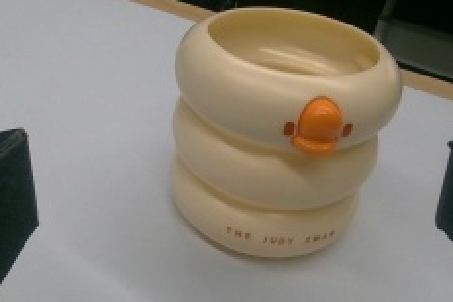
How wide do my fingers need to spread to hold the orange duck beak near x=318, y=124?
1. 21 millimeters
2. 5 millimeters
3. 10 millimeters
1
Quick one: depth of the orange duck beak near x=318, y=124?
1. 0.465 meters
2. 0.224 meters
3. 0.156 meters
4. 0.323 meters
3
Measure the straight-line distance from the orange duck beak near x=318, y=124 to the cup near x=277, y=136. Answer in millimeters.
16 millimeters
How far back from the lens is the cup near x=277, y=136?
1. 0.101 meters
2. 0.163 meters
2
